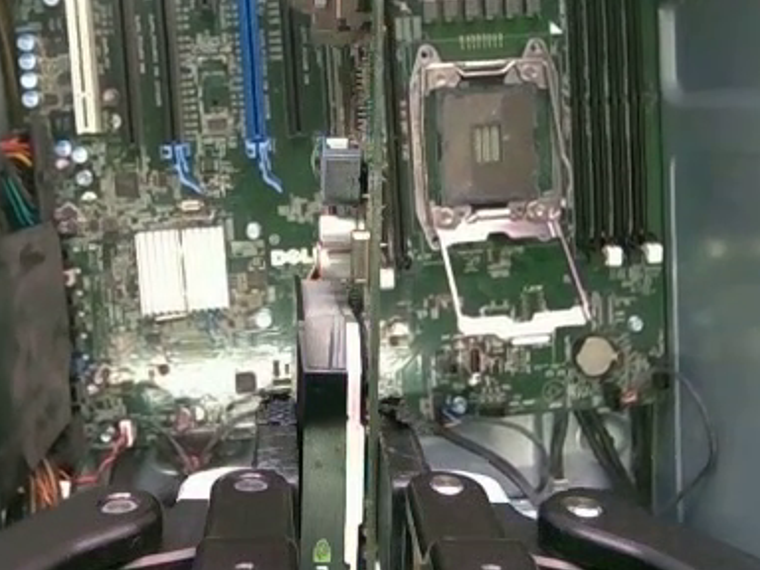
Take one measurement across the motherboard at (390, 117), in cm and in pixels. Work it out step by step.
Physical size ≈ 30.7 cm
Edge pixels: (52, 153), (658, 89)
Size in the image = √((658 − 52)² + (153 − 89)²) = 609 px
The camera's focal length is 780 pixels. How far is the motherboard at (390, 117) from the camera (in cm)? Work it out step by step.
Depth = focal length × physical size / size in the image = 780 × 30.7 / 609 = 39.3 cm
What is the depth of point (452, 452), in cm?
40.8
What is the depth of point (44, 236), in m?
0.347
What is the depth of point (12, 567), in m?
0.082
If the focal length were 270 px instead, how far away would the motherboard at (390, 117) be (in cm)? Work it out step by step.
Depth = focal length × physical size / size in the image = 270 × 30.7 / 609 = 13.6 cm
